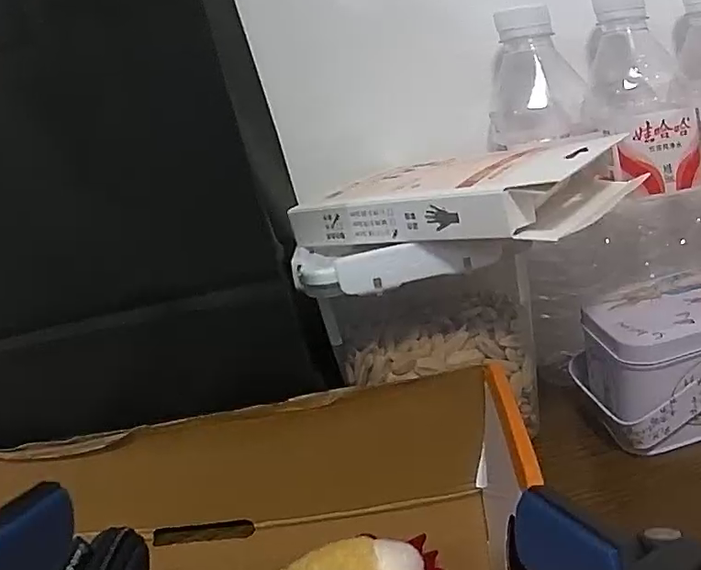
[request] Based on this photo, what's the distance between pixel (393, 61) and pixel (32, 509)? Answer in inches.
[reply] 14.1in
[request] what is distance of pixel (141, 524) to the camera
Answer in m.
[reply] 0.349m
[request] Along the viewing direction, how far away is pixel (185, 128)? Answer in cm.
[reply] 29.8cm
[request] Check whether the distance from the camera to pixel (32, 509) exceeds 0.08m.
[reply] yes
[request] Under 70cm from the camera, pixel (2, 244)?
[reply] yes
